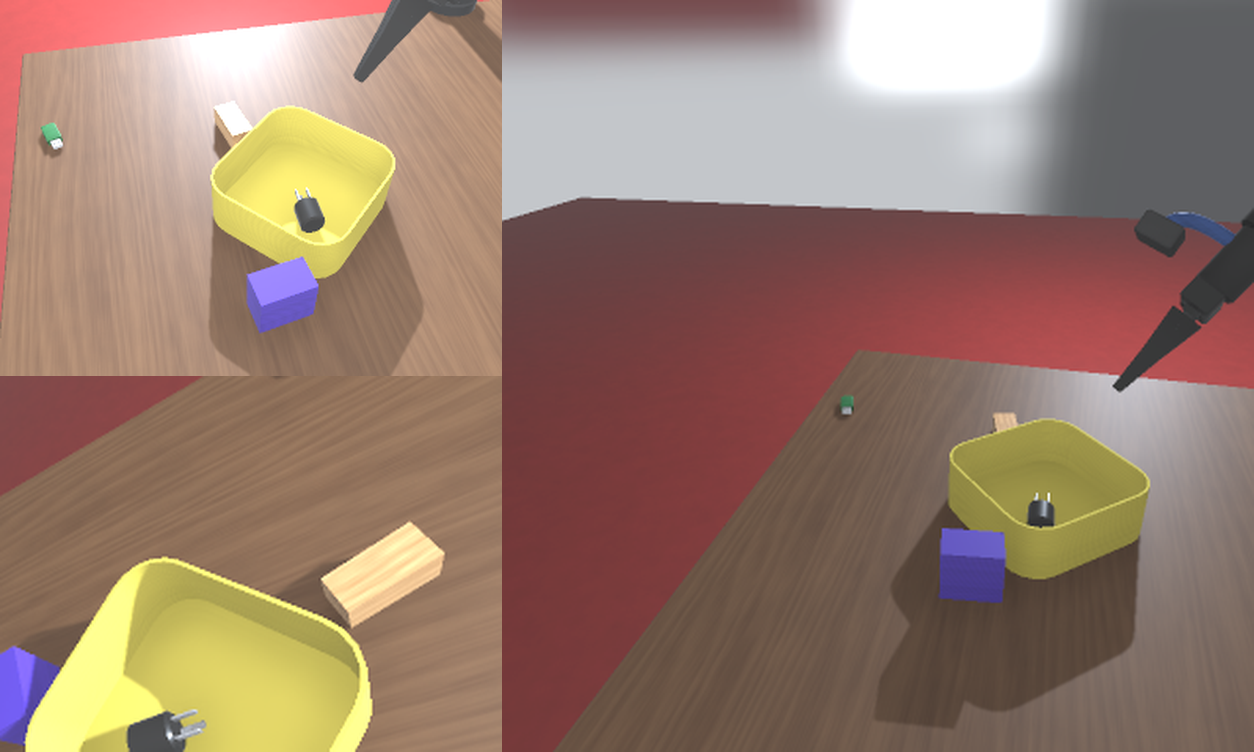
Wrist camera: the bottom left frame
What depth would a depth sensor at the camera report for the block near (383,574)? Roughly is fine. 28 cm
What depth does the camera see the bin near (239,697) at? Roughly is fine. 28 cm
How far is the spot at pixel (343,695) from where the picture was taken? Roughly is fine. 27 cm
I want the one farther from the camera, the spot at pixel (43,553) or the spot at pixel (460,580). the spot at pixel (43,553)
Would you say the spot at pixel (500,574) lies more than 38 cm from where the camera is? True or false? false
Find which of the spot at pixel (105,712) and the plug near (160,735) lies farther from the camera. the spot at pixel (105,712)
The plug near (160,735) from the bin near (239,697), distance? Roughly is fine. 6 cm
